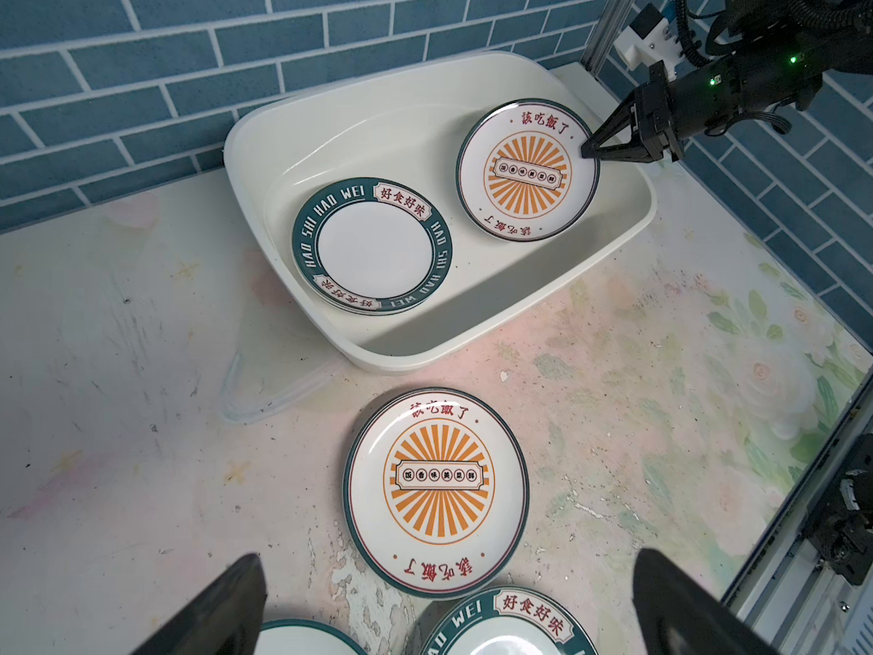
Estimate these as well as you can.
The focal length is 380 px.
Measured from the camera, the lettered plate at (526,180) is 49.3 centimetres away.
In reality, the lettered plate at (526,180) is 16.0 centimetres wide.
